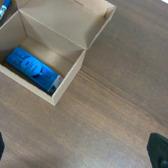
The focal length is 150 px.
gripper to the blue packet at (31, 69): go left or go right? Left.
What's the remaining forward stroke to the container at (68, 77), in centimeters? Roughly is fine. 25 centimeters.
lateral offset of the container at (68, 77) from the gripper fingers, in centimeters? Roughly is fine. 2 centimeters to the left.
